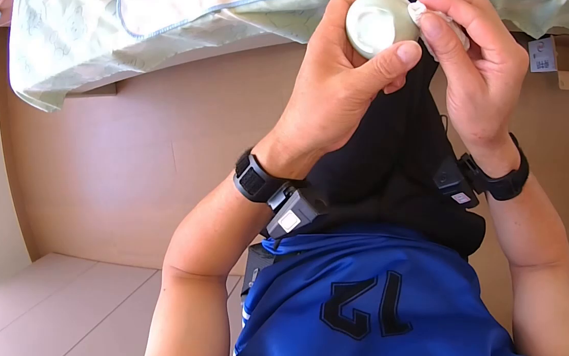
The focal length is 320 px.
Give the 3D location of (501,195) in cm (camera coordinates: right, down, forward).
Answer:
(21.5, 2.0, 26.0)

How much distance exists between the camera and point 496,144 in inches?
8.86

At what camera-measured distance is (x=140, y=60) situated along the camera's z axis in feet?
2.080

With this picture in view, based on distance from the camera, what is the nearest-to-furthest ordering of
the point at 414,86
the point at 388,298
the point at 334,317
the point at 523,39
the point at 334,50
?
the point at 334,50 → the point at 334,317 → the point at 388,298 → the point at 414,86 → the point at 523,39

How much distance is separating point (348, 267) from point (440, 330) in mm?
131

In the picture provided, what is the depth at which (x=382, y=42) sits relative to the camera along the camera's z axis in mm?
215

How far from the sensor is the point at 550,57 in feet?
2.302

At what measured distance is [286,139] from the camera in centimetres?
26.2

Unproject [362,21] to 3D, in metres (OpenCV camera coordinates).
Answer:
(0.059, -0.119, 0.216)

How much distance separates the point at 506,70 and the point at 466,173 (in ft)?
0.410

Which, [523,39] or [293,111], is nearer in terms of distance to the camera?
[293,111]

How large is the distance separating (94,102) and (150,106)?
1.100ft

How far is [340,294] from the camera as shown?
0.304 meters

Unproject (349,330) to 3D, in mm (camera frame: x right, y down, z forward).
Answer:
(62, 147, 276)

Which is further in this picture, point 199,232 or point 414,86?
point 414,86

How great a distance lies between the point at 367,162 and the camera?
420 mm

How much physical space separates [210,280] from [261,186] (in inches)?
5.77

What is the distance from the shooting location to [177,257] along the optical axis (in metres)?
0.353

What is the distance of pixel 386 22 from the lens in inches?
7.99

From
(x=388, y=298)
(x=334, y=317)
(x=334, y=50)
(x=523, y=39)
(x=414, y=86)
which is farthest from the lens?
(x=523, y=39)

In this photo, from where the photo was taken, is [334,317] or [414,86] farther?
[414,86]

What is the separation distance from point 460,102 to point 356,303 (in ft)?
0.709

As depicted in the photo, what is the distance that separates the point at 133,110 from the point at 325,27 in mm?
1125
